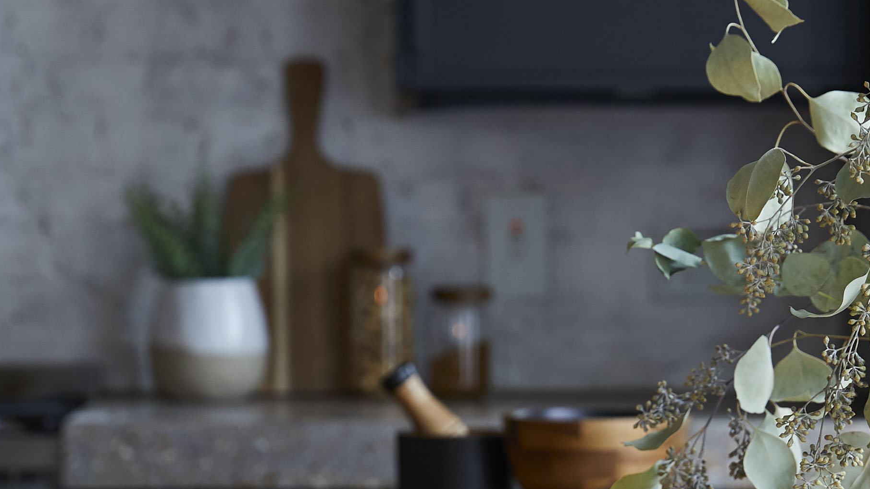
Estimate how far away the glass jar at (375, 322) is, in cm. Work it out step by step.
Edges: (380, 251), (379, 391)
True size ≈ 24.5 cm
Size in pixels = √((380 − 379)² + (391 − 251)²) = 140 px
Focal length ≈ 2710 px
Depth = focal length × true size / size in pixels = 2710 × 24.5 / 140 = 474.2 cm
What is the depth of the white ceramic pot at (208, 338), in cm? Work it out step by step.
Edges: (208, 278), (208, 400)
True size ≈ 20.6 cm
Size in pixels = 400 − 278 = 122 px
Depth = focal length × true size / size in pixels = 2710 × 20.6 / 122 = 457.6 cm
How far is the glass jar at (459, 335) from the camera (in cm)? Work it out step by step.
Edges: (460, 284), (458, 398)
True size ≈ 20.0 cm
Size in pixels = √((460 − 458)² + (398 − 284)²) = 114 px
Depth = focal length × true size / size in pixels = 2710 × 20.0 / 114 = 475.4 cm
